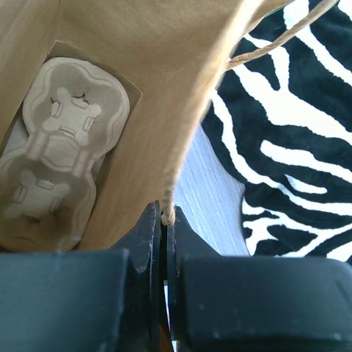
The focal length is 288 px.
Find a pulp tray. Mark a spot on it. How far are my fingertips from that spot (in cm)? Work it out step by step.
Where the fingertips would meet: at (166, 210), depth ≈ 14.9 cm
Pulp tray: at (56, 146), depth ≈ 25.4 cm
Forward = object depth - fingertip depth = 25.4 - 14.9 = 10.5 cm
Right of the fingertips ≈ -9.9 cm
Down from the fingertips ≈ -4.4 cm
Straight-line distance = √(forward² + right² + down²) = √(10.5² + (-9.9)² + (-4.4)²) = 15.1 cm
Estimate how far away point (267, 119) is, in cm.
41.5
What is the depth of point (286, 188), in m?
0.446
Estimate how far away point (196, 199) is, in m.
0.460
